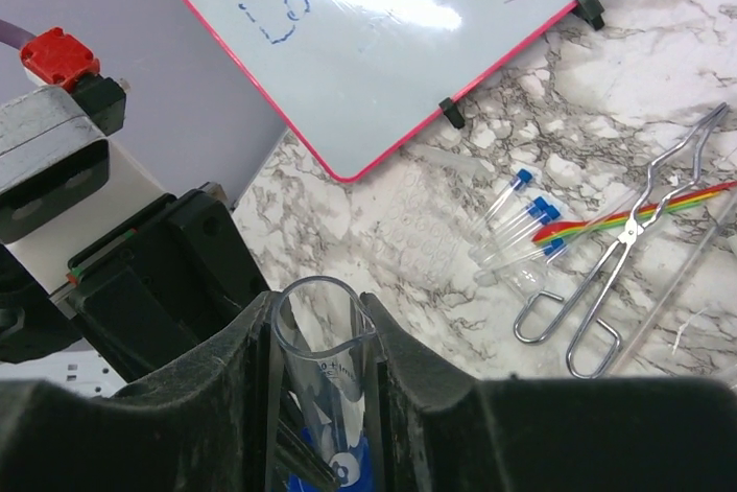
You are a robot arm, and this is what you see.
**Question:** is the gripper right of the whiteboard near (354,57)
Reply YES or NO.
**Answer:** NO

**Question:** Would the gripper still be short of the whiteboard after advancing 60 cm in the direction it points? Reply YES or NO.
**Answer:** NO

